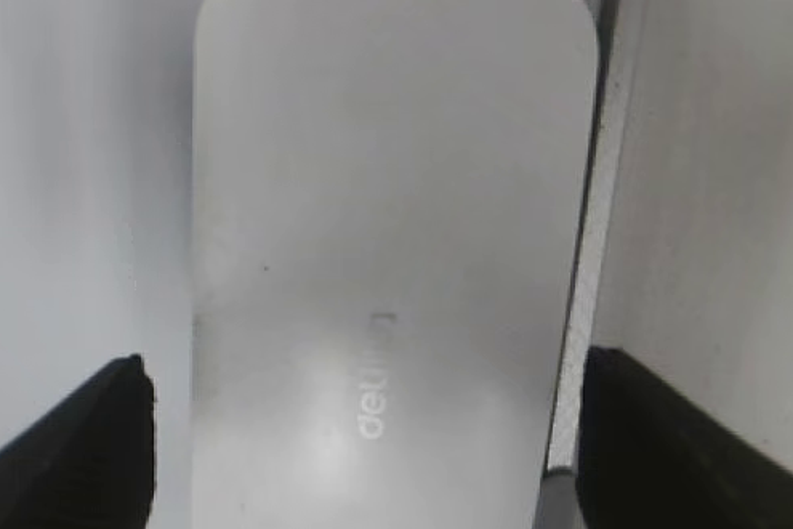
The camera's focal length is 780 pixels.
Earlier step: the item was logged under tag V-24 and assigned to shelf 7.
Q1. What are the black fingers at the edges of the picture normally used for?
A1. Gripping and picking things up

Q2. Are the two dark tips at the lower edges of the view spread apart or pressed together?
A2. They are spread apart.

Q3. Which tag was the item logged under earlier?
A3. The item was logged under tag V-24.

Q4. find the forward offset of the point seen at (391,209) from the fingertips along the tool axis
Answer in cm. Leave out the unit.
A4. 1.5

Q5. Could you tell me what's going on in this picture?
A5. It is a close-up of a pale grey object with rounded corners and faint lettering on its smooth face. Dark gripper fingers show at the lower left and lower right. Plain greyish surfaces lie on either side, with a narrow light strip running along the right.

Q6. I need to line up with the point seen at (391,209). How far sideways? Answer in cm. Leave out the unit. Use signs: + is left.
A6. -0.5

